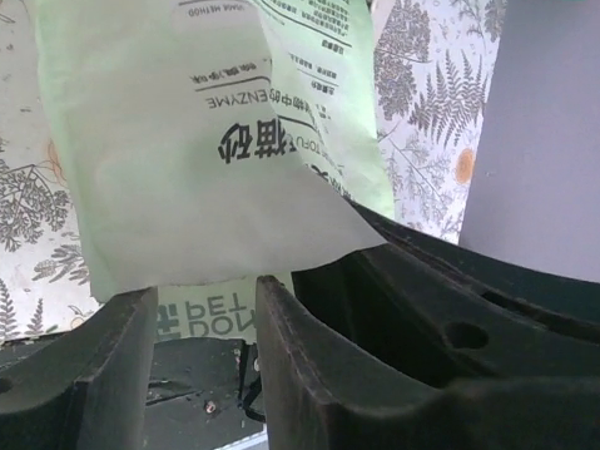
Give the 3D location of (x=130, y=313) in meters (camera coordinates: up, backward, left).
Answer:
(-0.019, -0.110, 0.036)

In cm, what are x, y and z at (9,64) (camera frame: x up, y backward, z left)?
(8.0, -24.7, 14.4)

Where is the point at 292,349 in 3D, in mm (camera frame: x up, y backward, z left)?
(-22, -96, 2)

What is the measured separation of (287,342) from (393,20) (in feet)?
1.419

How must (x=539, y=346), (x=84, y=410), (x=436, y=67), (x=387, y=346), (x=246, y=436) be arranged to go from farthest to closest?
(x=436, y=67) → (x=246, y=436) → (x=387, y=346) → (x=539, y=346) → (x=84, y=410)

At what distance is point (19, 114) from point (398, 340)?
222 millimetres

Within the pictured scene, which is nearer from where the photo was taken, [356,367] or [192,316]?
[356,367]

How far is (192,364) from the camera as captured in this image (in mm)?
385

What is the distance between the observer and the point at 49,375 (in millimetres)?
76

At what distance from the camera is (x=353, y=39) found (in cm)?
31.6

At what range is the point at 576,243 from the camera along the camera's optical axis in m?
0.666

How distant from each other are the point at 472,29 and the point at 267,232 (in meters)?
0.513

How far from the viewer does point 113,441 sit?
0.090 metres

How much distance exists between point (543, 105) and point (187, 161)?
62.5cm

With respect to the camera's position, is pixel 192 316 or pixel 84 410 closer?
pixel 84 410

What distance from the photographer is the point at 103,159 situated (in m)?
0.142

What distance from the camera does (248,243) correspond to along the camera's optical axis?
0.145 meters

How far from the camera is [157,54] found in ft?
0.509

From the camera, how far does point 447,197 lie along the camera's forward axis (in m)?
0.624

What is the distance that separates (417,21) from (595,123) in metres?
0.269

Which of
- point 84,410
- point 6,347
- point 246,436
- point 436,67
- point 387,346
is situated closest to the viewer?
point 84,410

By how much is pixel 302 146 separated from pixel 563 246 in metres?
0.573

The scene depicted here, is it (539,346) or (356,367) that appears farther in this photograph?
(539,346)
